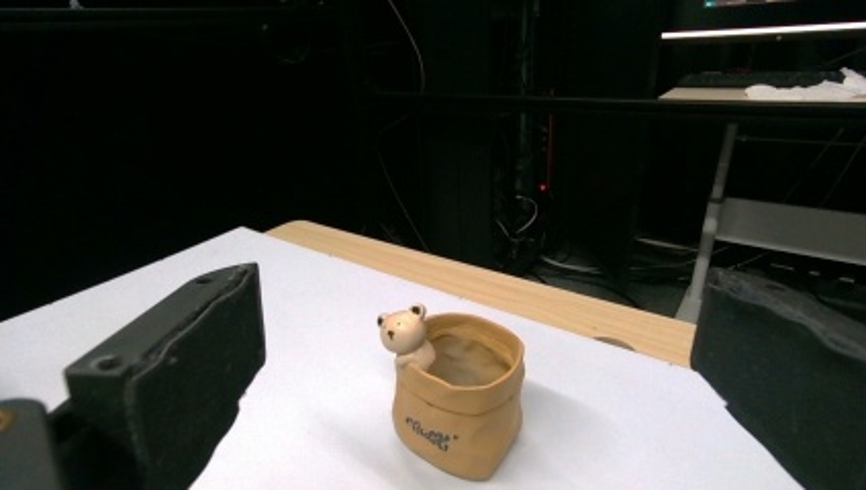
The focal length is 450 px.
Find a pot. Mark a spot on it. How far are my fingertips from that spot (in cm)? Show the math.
Where the fingertips would meet: at (467, 270), depth ≈ 11.2 cm
Pot: at (456, 407), depth ≈ 24.6 cm
Forward = object depth - fingertip depth = 24.6 - 11.2 = 13.4 cm
Right of the fingertips ≈ 0.5 cm
Down from the fingertips ≈ 8.4 cm
Total distance = √(forward² + right² + down²) = √(13.4² + 0.5² + 8.4²) = 15.8 cm
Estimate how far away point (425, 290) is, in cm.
47.8
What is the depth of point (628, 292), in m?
1.66
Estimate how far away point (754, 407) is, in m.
0.07
